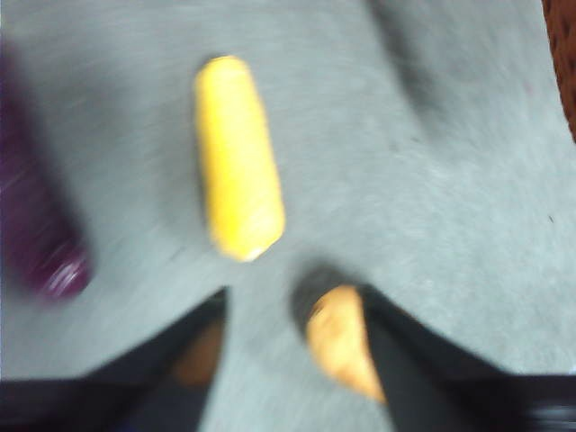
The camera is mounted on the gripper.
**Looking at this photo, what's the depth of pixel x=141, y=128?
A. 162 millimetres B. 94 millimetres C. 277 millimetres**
C

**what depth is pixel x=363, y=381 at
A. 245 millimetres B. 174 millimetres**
A

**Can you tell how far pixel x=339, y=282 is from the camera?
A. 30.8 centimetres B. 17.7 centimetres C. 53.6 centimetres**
A

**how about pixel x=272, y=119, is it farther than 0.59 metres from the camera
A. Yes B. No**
B

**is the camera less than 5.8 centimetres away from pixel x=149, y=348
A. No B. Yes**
A

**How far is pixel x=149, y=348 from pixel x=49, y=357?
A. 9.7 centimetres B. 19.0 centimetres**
B

